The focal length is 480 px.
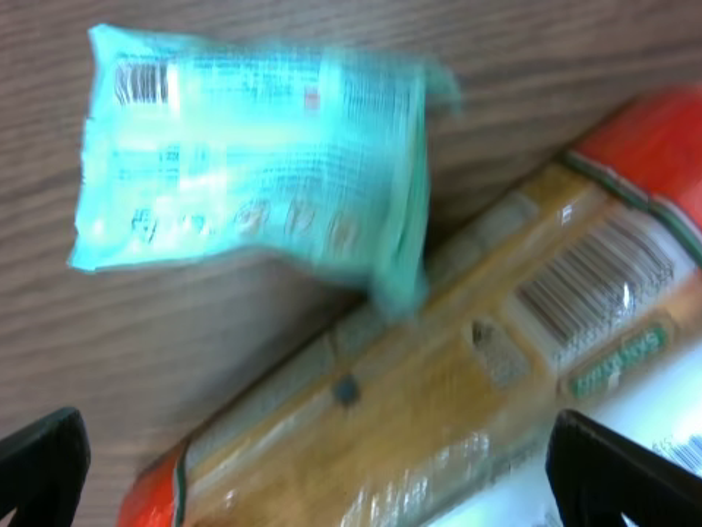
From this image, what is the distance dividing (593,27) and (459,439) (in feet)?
0.47

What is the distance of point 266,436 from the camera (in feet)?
0.54

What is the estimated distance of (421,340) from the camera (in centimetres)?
15.0

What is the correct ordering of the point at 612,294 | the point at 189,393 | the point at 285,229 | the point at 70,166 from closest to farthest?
the point at 612,294 → the point at 285,229 → the point at 70,166 → the point at 189,393

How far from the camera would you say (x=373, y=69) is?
0.14 meters

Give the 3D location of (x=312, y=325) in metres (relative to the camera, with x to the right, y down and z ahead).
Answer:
(-0.016, 0.025, 0.194)

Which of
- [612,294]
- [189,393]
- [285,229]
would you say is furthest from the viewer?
[189,393]

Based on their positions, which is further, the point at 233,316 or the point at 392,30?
the point at 233,316

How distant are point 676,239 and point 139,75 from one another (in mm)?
161

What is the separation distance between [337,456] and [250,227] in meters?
0.08

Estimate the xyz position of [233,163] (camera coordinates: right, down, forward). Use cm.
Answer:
(-3.9, -3.3, 15.2)

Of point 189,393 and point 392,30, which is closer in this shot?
point 392,30

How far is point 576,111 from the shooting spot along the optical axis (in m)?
0.17

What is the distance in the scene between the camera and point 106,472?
8.37 inches

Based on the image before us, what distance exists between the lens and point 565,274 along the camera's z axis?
134 mm

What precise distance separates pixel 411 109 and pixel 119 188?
3.84 inches

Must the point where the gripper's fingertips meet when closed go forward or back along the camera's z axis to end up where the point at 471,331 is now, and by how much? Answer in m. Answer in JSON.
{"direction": "forward", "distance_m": 0.049}

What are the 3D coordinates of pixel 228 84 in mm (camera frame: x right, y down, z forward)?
(-38, -55, 143)

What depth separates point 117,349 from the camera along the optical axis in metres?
0.20

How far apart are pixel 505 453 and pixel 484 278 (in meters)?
0.05

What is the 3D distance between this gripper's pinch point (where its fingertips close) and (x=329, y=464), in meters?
0.06

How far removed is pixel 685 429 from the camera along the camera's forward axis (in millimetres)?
151

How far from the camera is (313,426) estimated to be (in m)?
0.16

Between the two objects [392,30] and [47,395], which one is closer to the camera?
[392,30]

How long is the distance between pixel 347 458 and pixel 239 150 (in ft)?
0.34

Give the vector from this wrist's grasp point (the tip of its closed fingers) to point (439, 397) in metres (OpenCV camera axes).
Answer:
(0.033, 0.005, 0.047)

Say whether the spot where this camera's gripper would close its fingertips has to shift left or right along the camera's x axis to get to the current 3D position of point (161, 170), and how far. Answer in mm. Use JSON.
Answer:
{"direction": "left", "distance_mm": 55}
